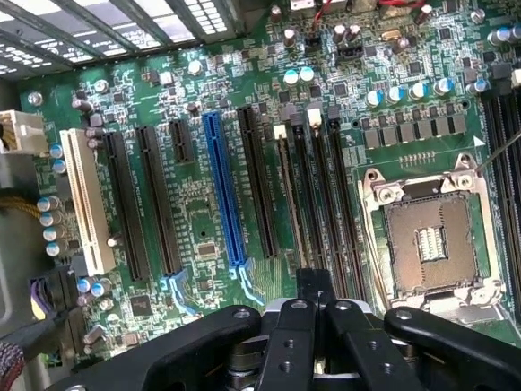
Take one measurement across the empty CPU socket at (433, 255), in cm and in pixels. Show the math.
Actual size ≈ 7.9 cm
Opposite edges: (421, 178), (442, 308)
Size in pixels = √((442 − 421)² + (308 − 178)²) = 132 px
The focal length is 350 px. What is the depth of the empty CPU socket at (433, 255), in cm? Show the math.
Distance from the camera = focal length × actual size / size in pixels = 350 × 7.9 / 132 = 20.9 cm
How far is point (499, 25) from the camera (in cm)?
20.8
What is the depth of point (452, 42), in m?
0.21
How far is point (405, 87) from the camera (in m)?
0.21
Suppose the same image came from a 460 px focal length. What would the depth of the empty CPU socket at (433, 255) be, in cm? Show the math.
Distance from the camera = focal length × actual size / size in pixels = 460 × 7.9 / 132 = 27.5 cm
